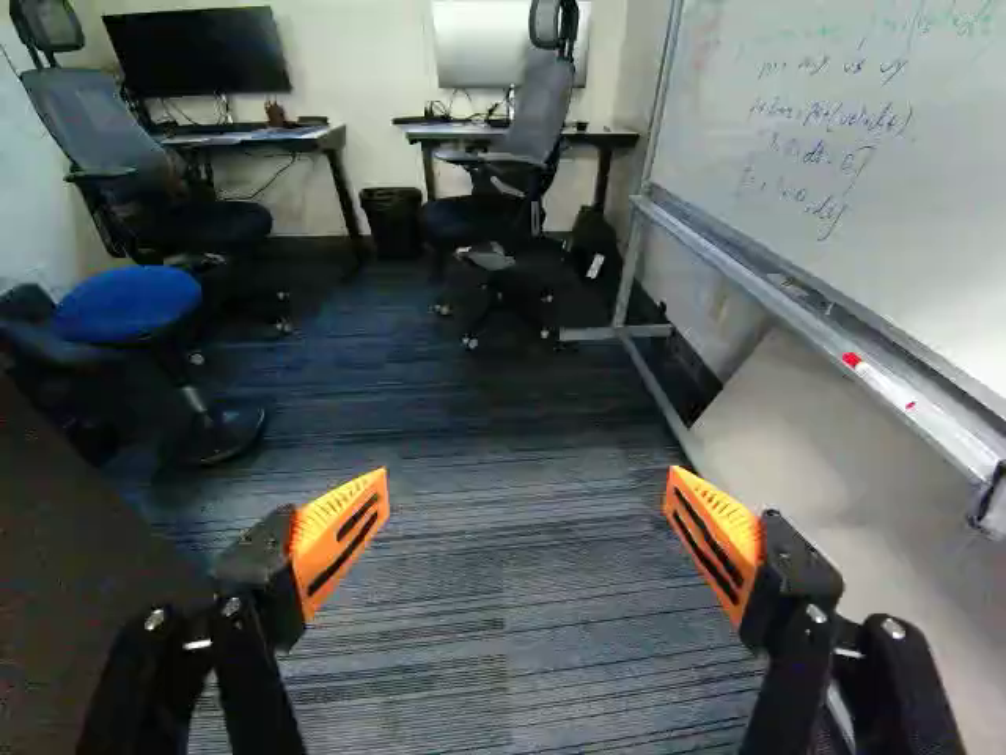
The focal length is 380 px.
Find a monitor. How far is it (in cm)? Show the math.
Position in the image: (214, 51)
Edges: (118, 57), (280, 48)
Apparent size = √((280 − 118)² + (57 − 48)²) = 162 px
Actual size ≈ 80.4 cm
Depth = focal length × actual size / apparent size = 380 × 80.4 / 162 = 188.6 cm
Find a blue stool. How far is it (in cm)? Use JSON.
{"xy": [131, 307], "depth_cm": 91.1}
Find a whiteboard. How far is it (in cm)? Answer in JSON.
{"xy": [833, 126], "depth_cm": 62.7}
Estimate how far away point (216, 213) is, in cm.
159.9
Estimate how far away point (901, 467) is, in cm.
69.0
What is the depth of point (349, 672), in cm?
81.7
